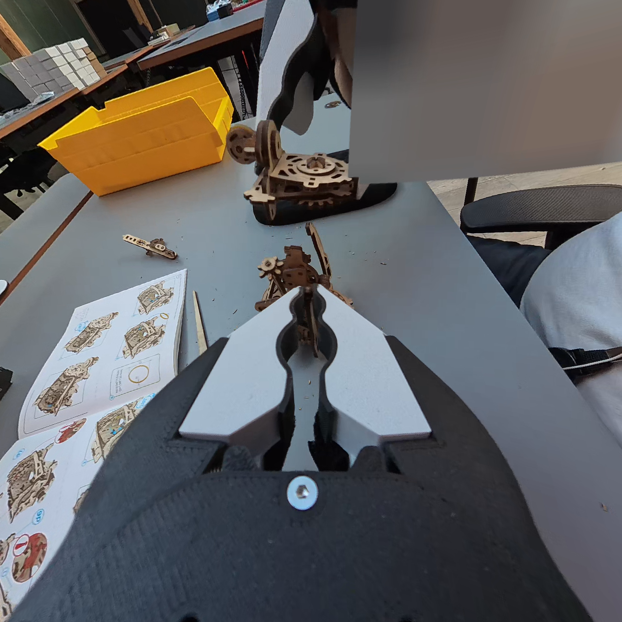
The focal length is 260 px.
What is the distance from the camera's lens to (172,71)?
1432 mm

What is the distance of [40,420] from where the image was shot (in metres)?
0.221

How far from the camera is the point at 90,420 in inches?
8.19

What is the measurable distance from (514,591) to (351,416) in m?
0.038

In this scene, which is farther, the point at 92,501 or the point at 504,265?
the point at 504,265

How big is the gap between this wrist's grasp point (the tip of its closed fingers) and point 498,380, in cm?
13.5

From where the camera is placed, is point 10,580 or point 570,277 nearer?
point 10,580

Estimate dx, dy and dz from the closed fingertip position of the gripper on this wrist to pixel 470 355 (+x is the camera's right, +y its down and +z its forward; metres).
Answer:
(0.111, 0.045, 0.028)

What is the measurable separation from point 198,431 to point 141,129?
551 mm

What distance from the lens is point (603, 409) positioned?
0.631ft

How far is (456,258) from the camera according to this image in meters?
0.234

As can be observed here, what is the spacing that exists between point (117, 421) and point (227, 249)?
204mm

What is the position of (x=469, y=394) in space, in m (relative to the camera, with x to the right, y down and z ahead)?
(0.101, 0.053, 0.166)

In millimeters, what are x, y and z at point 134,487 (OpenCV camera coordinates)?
(-37, 37, 55)

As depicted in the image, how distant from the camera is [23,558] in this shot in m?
0.156

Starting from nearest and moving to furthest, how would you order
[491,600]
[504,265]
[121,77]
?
1. [491,600]
2. [504,265]
3. [121,77]

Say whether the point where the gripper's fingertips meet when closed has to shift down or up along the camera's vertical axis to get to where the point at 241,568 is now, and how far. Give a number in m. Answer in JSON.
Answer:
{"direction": "down", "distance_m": 0.055}

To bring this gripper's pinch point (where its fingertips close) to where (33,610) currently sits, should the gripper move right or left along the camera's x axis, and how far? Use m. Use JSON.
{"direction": "left", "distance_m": 0.043}

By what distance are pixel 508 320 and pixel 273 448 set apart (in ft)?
0.619

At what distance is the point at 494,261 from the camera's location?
385mm

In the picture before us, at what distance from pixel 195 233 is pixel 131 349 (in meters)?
0.184

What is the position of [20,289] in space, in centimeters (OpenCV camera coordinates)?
(-41.0, -3.1, 36.9)

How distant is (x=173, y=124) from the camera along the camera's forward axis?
0.429 meters

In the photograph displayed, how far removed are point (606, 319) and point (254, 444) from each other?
0.897ft

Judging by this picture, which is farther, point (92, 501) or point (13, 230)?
point (13, 230)

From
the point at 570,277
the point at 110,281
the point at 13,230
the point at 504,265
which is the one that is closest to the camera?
the point at 570,277

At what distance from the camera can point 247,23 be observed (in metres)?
1.191
